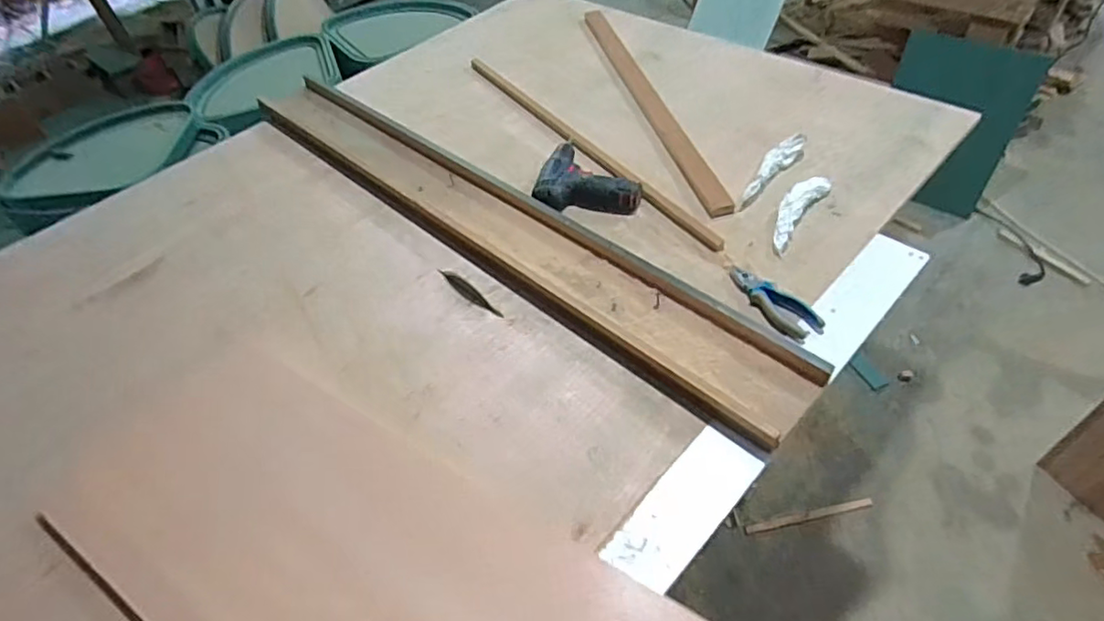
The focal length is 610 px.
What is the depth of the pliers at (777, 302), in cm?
89.3
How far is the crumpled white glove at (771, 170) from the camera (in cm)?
108.5
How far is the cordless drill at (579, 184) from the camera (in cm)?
109.0
